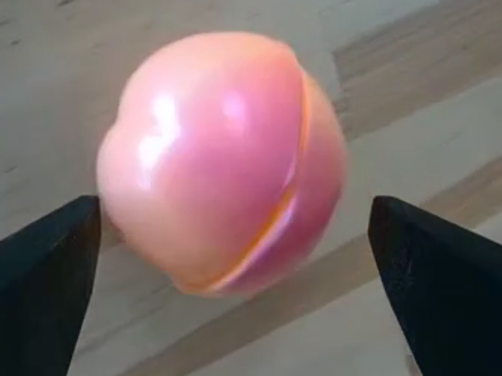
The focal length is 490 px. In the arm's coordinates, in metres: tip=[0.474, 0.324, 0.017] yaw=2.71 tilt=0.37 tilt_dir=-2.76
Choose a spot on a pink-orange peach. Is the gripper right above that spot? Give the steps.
Pink-orange peach: at (221, 163)
Where the gripper would land: (247, 222)
Error right in the picture ≈ -0.010 m
Error up in the picture ≈ 0.014 m
Picture right, in the arm's axes = (cos(yaw), sin(yaw)) = (cos(2.71), sin(2.71)) = (-0.908, 0.418)
Picture up, in the arm's axes = (-sin(yaw), cos(yaw)) = (-0.418, -0.908)
Move = error right · picture right + error up · picture up = -0.010 · (-0.908, 0.418) + 0.014 · (-0.418, -0.908) = (0.003, -0.017) m
Goal = tip + move = (0.474, 0.324) + (0.003, -0.017) = (0.477, 0.307) m
Distance to move = √(0.003² + (-0.017)²) = 0.017 m
Lined up (within 0.02 m)? 0.017 < 0.02, so yes
